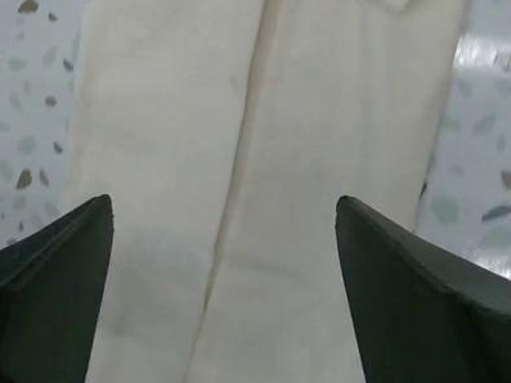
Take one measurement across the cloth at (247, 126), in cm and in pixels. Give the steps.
Physical size ≈ 24.2 cm
Opposite edges: (77, 101), (428, 153)
Apparent size = √((428 - 77)² + (153 - 101)²) = 355 px
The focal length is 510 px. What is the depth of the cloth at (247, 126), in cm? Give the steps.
Distance from the camera = focal length · physical size / apparent size = 510 · 24.2 / 355 = 34.8 cm
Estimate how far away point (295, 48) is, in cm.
30.9
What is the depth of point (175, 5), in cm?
33.3
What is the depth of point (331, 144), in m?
0.308
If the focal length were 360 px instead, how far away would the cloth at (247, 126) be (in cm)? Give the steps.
Distance from the camera = focal length · physical size / apparent size = 360 · 24.2 / 355 = 24.5 cm
